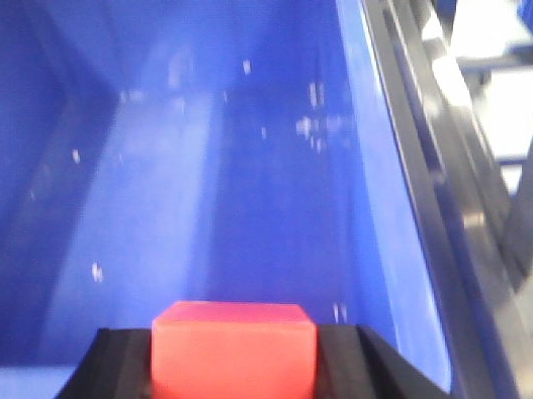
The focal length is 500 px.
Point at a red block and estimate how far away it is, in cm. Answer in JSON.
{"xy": [233, 364], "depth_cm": 9.7}
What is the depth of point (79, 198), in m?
0.51
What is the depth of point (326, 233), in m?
0.44
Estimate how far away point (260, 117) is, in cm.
56.2
